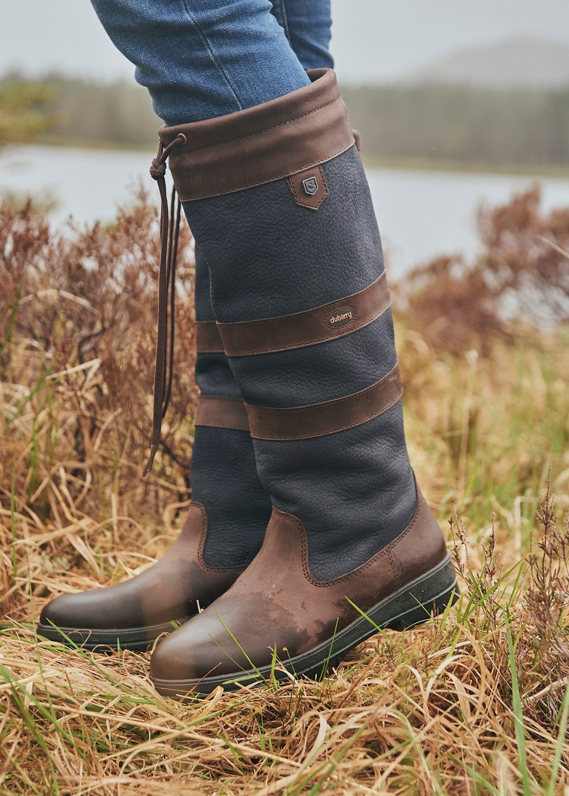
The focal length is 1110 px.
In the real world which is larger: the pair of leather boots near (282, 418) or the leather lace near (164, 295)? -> Judging true size, the larger of the pair of leather boots near (282, 418) and the leather lace near (164, 295) is the pair of leather boots.
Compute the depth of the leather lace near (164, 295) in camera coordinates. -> The estimated depth of the leather lace near (164, 295) from the camera is 0.819 m.
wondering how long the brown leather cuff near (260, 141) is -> The longest side of the brown leather cuff near (260, 141) is approximately 0.125 m.
